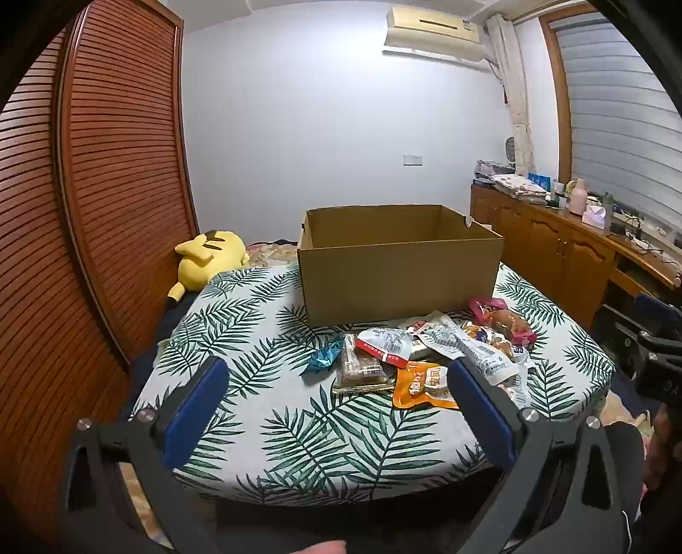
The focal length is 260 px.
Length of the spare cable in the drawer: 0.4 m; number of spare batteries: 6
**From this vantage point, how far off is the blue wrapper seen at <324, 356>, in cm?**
about 29.1 cm

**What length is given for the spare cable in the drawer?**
0.4 m

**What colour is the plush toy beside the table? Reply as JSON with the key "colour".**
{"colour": "yellow"}

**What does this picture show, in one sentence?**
A cardboard box and a pile of packaged items sit on a leaf-patterned tablecloth in a room, with black and blue gripper jaws in the foreground.

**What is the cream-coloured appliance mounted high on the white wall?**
An air conditioner

